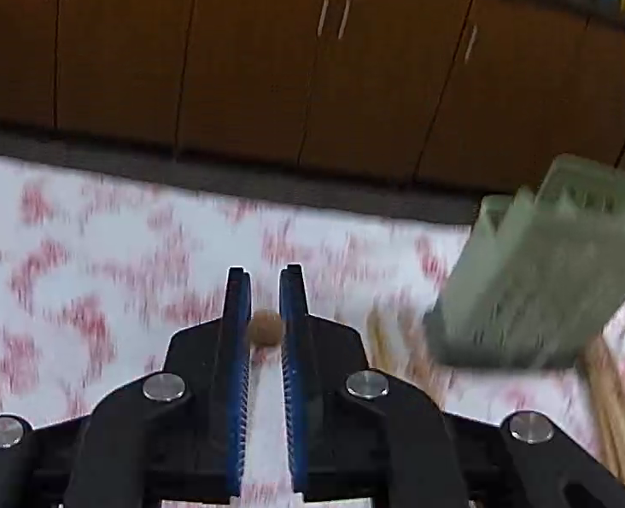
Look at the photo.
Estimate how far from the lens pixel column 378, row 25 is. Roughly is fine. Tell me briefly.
1.3 m from the camera.
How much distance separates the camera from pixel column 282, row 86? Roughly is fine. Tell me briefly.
About 1.4 m.
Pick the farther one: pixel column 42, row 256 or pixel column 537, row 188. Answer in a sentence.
It would be pixel column 537, row 188.
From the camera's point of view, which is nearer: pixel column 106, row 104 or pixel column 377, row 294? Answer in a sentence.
The closer one is pixel column 377, row 294.
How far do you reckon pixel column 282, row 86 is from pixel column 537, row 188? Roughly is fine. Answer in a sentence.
I get 1.0 m.
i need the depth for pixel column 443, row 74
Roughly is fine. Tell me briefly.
Estimated at 1.5 m.
